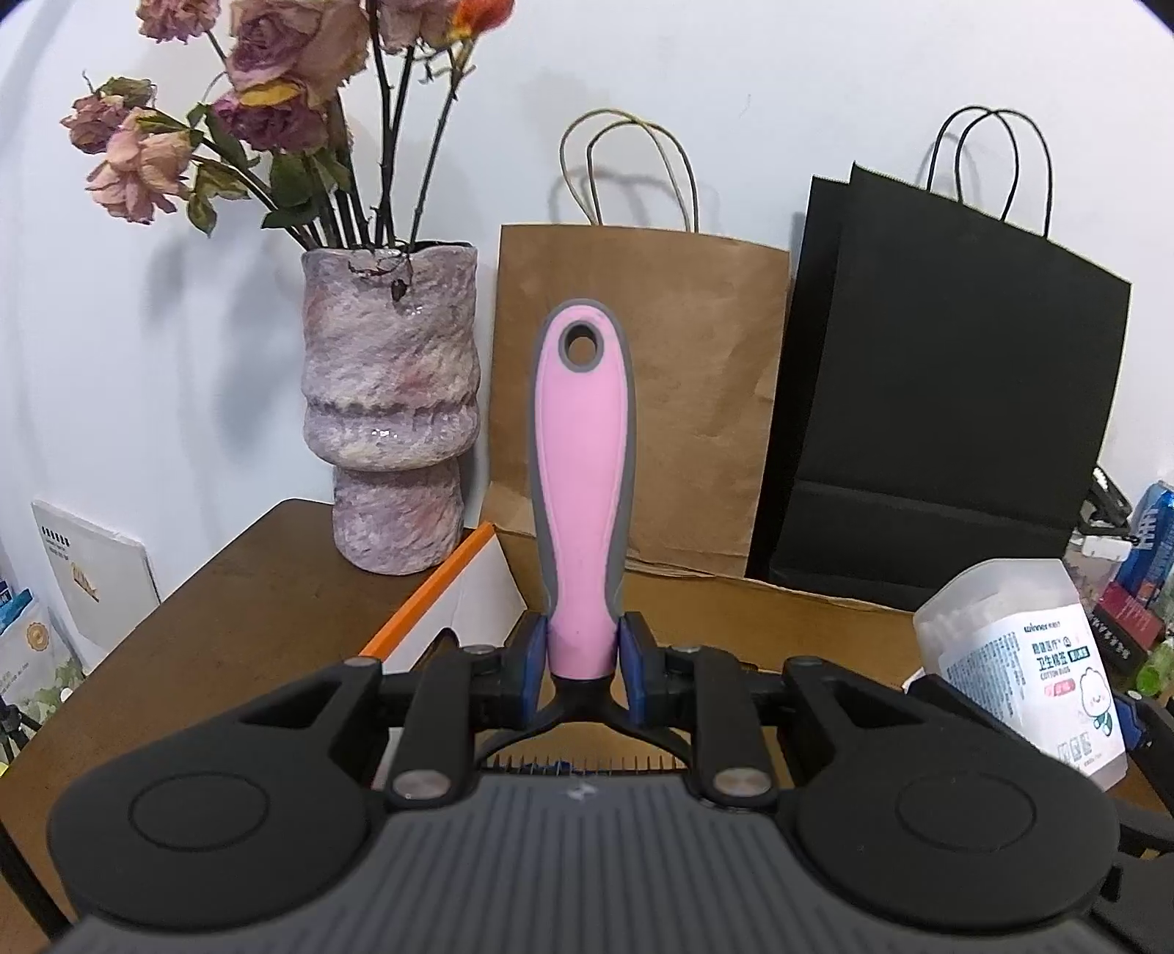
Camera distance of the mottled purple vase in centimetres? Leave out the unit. 31.5
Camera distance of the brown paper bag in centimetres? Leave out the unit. 33.0
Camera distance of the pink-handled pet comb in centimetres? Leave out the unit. 14.2
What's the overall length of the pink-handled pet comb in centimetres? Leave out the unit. 10.1
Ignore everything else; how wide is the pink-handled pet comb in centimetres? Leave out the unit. 2.6
